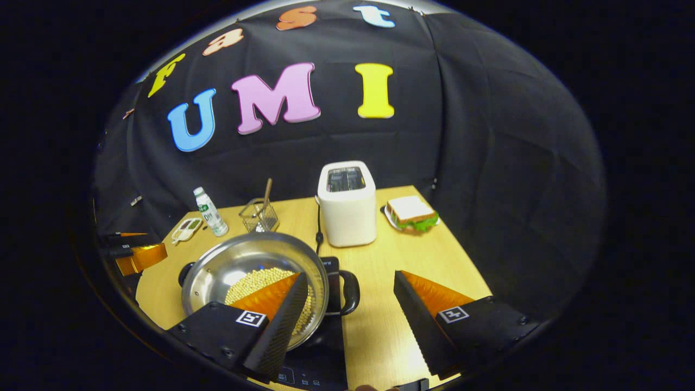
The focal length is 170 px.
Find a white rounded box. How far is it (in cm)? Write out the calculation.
Location: (348, 204)
Edges: (320, 206), (375, 200)
Span in pixels = √((375 - 320)² + (206 - 200)²) = 55 px
Physical span ≈ 11.2 cm
Distance from the camera = focal length × physical span / span in pixels = 170 × 11.2 / 55 = 34.6 cm
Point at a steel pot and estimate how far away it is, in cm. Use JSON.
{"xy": [254, 251], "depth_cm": 29.5}
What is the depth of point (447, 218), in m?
0.83
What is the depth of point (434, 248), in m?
0.36
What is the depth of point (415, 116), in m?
0.67
